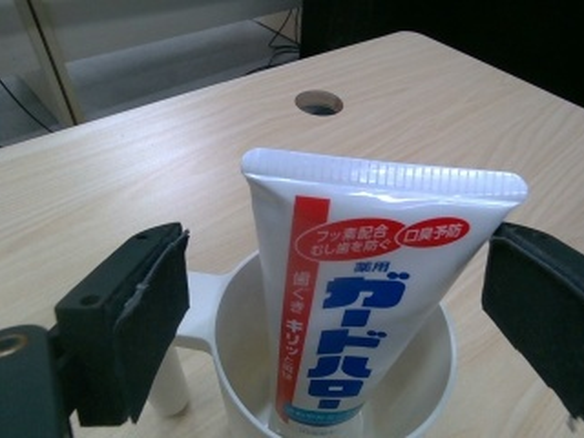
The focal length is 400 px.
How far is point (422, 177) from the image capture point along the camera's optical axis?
0.085 meters

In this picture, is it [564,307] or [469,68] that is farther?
[469,68]

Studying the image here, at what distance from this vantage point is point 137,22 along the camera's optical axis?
1.276m

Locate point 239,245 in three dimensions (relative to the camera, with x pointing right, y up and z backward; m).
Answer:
(-0.035, -0.018, -0.266)

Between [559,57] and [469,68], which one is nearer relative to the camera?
[469,68]

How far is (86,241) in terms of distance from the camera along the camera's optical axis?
257mm

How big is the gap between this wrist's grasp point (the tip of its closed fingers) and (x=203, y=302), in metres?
0.044

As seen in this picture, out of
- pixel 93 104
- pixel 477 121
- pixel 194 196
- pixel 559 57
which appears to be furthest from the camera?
pixel 93 104

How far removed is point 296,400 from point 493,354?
0.144 m

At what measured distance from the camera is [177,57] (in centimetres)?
178.3

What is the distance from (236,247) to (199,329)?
0.483 ft

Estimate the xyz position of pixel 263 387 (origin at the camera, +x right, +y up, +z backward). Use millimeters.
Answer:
(-14, -83, -194)

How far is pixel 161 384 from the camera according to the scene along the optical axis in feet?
0.544

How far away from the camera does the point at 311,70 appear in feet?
1.441

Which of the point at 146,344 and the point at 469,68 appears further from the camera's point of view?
the point at 469,68

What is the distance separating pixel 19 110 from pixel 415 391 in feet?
5.212

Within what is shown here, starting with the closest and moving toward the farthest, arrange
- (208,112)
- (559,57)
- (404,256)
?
(404,256), (208,112), (559,57)

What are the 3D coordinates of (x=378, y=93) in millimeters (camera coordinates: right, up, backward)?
(92, 132, -416)

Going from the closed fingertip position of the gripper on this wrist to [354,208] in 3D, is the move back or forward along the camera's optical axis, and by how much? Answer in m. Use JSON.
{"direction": "back", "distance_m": 0.029}

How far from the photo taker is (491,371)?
0.217 m

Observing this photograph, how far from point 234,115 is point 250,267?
259 mm

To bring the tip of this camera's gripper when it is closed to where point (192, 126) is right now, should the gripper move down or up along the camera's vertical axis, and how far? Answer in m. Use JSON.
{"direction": "up", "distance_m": 0.089}

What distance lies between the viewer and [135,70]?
1.667 m

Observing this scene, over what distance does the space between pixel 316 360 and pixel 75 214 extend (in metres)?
0.222

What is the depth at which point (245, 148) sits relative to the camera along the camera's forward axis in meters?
0.335

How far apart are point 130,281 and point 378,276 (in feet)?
0.184

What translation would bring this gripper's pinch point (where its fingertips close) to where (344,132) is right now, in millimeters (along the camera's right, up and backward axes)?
(37, 87, -250)
